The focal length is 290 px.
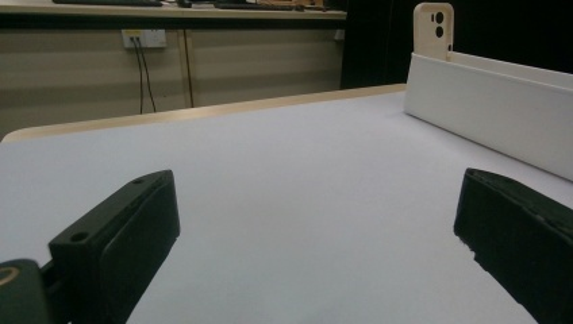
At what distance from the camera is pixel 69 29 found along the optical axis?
0.892m

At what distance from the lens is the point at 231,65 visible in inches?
60.24

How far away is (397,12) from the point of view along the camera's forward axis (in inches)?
52.75

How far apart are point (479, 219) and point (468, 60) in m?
0.480

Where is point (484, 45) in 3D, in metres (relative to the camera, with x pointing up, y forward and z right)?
(0.411, 1.019, 0.693)

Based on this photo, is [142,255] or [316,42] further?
[316,42]

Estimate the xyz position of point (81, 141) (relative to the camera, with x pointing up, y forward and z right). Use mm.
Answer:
(25, 340, -240)

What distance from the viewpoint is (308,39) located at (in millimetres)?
1681

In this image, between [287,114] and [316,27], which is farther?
[316,27]

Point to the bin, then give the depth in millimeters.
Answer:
[492,115], 371 millimeters

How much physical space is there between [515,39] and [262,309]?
3.792ft

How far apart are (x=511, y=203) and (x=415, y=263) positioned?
16.5 cm

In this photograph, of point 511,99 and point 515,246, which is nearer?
point 515,246

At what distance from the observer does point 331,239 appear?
235mm

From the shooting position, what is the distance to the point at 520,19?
90.4 centimetres

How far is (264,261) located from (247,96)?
153.2cm

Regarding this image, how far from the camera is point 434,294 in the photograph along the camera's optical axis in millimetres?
196

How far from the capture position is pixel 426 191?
11.75 inches

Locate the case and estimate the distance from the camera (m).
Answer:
(431, 31), 0.461 m
